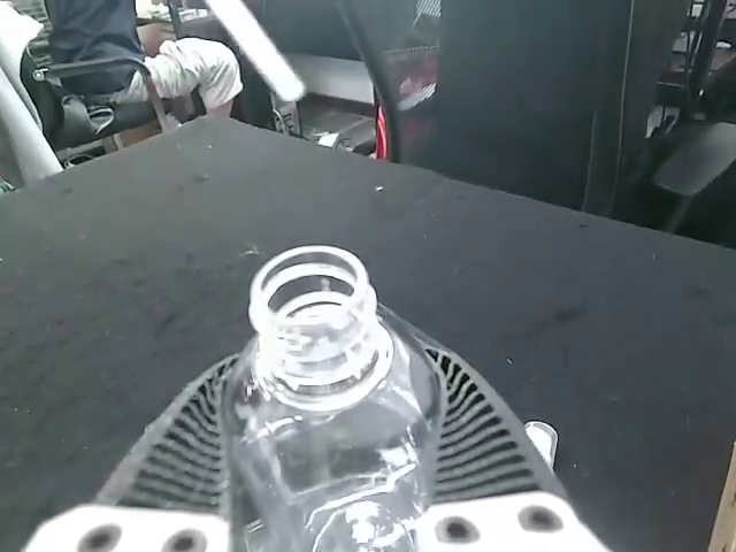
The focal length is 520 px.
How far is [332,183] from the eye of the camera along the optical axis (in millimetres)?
507

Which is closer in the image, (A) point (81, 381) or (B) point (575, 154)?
(A) point (81, 381)

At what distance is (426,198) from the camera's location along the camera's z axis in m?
0.47

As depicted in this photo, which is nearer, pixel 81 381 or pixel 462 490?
pixel 462 490

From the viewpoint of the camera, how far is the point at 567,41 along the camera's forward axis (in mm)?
585

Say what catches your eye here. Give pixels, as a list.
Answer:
- bottle (319, 366)

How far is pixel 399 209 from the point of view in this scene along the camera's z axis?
1.505 ft

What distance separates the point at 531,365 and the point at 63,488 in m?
0.27

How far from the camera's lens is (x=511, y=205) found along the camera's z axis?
1.474 feet

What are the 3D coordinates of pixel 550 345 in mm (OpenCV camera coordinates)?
(116, 47, 321)

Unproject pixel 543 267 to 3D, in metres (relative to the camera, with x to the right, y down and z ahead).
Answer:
(0.132, -0.001, 0.379)

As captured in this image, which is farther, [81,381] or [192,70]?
[192,70]

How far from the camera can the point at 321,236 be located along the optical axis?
1.443ft

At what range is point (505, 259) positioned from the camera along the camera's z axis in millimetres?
391

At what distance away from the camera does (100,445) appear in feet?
0.96

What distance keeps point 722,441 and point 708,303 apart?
107 millimetres

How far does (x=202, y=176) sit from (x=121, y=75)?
87.4 centimetres

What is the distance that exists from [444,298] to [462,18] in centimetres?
44.5
